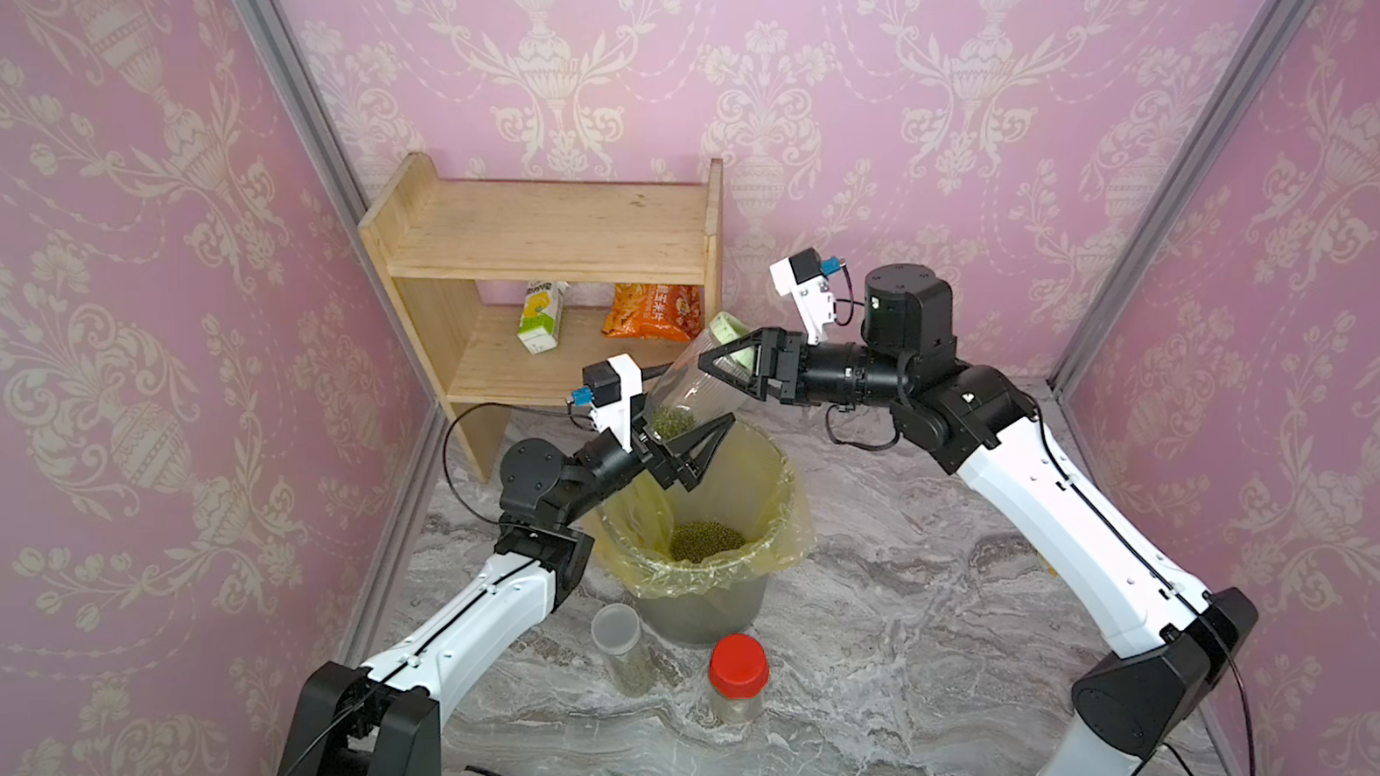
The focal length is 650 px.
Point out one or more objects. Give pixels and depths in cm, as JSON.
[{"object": "green white juice carton", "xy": [542, 302], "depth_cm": 97.1}, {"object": "green mung beans pile", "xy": [690, 541], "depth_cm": 97.2}, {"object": "orange snack bag", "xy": [634, 311], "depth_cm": 97.2}, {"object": "white lid glass jar", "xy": [616, 628], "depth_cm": 74.2}, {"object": "red lid glass jar", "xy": [739, 666], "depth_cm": 76.1}]
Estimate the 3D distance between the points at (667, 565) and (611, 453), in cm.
13.4
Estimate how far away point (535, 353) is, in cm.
96.8
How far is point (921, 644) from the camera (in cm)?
91.1
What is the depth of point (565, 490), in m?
0.593
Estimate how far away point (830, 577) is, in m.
0.974
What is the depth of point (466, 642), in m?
0.501
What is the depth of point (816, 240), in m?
1.028
